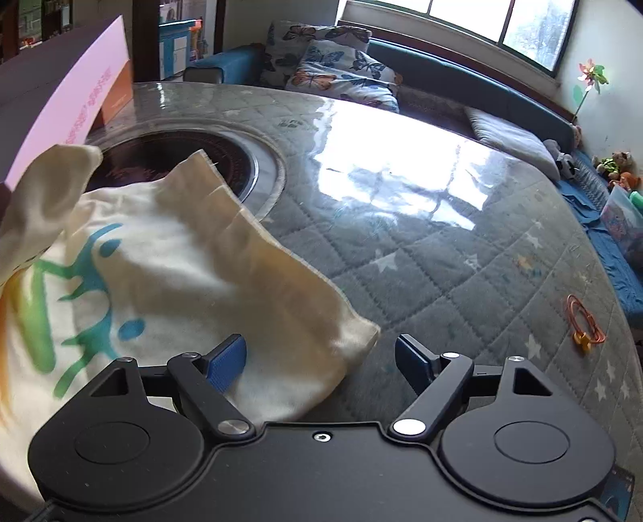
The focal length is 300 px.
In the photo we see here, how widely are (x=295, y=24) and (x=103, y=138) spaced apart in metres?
1.638

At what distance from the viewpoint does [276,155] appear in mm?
300

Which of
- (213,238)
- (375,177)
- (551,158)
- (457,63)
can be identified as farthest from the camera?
(457,63)

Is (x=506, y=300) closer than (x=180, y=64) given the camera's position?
Yes

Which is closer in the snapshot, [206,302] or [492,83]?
[206,302]

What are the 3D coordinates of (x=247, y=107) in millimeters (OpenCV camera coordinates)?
(-111, -236, 394)

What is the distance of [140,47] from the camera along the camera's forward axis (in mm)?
1608

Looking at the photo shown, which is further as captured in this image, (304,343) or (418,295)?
(418,295)

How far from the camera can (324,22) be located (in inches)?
57.77

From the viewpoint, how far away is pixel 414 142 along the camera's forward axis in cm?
38.9

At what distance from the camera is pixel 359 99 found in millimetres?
1324

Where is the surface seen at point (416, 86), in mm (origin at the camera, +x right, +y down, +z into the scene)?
(576, -1106, 1557)

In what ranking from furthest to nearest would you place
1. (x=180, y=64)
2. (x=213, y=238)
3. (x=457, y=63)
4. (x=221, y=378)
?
(x=180, y=64)
(x=457, y=63)
(x=213, y=238)
(x=221, y=378)

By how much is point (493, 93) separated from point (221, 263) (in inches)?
80.96

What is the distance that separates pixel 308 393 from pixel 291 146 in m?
0.272

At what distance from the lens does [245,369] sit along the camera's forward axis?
134 mm

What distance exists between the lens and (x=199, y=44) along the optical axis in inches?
103.13

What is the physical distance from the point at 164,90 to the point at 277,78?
1.271 metres

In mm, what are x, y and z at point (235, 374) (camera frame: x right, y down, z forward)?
(-38, 47, 121)

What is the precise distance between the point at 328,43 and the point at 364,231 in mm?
1627

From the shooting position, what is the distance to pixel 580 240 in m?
0.313

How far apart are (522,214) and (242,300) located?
0.343m

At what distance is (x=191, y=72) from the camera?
1.097 metres
